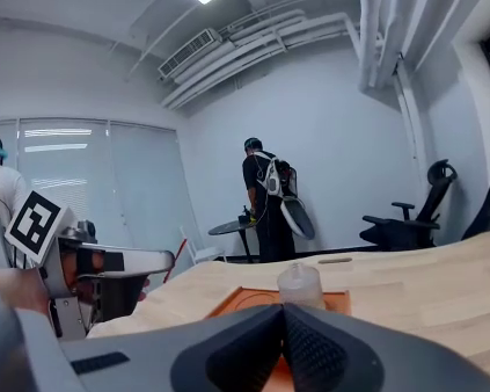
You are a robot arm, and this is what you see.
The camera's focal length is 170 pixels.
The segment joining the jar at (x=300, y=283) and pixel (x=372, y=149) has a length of 200.7 centimetres.
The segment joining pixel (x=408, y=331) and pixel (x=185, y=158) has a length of 305.1 centimetres.
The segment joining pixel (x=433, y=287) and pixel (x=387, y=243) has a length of 104.7 centimetres.
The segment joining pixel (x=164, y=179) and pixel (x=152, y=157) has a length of 34.5 centimetres.
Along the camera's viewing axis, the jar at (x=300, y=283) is 21.6 centimetres out.
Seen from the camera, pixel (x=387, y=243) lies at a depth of 100.8 centimetres.
